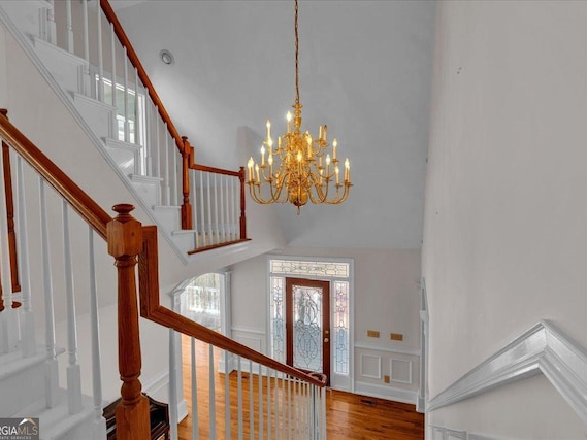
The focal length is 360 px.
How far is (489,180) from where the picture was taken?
1101mm

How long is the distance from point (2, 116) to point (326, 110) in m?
3.43

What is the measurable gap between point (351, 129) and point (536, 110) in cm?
375

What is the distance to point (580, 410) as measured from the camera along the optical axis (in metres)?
0.51

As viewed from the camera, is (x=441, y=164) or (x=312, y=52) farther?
(x=312, y=52)

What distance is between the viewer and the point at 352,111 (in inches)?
166

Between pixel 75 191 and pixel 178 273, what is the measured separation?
2.16 meters

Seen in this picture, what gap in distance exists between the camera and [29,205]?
6.83ft

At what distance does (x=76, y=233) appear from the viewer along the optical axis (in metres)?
2.34

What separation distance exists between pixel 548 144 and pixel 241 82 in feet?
13.5

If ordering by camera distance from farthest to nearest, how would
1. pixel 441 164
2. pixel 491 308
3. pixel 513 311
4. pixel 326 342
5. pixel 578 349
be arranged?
pixel 326 342
pixel 441 164
pixel 491 308
pixel 513 311
pixel 578 349

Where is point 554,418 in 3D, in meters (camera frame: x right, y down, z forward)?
(0.47, 0.36, 0.64)

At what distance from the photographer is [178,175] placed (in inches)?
221

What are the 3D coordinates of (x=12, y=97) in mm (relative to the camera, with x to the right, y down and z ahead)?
(-1541, -675, 2031)

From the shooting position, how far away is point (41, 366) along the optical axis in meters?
1.39

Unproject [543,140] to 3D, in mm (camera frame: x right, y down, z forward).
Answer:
(503, -160, 714)

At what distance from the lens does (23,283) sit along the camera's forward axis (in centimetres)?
139

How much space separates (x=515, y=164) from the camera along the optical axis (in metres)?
0.87

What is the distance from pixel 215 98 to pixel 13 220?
321 centimetres

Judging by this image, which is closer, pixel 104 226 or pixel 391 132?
pixel 104 226

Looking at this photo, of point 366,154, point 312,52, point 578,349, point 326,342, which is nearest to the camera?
point 578,349

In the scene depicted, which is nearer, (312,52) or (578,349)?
(578,349)

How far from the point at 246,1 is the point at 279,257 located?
4.15 meters
